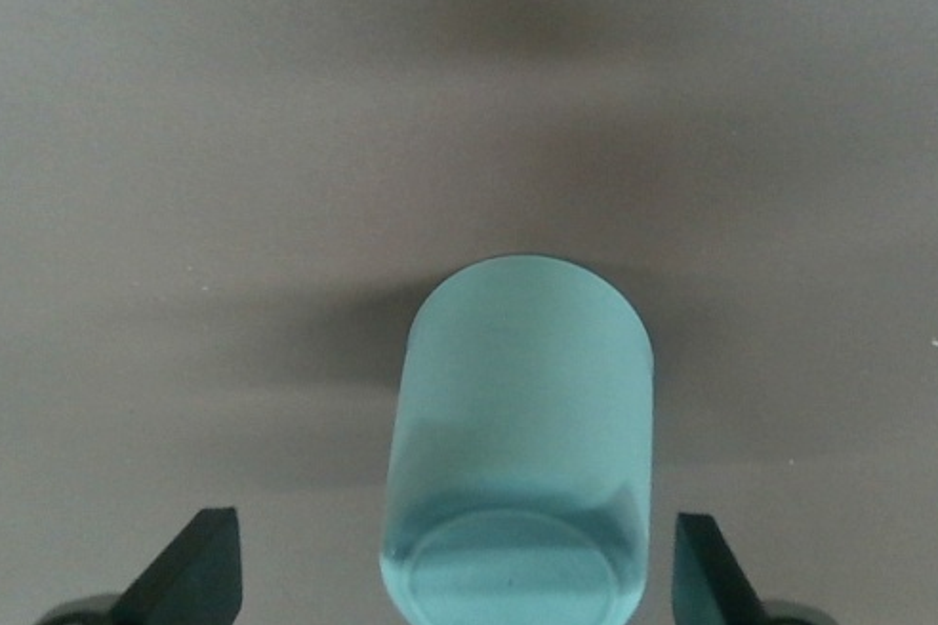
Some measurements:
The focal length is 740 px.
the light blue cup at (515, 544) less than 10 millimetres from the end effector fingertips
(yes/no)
No
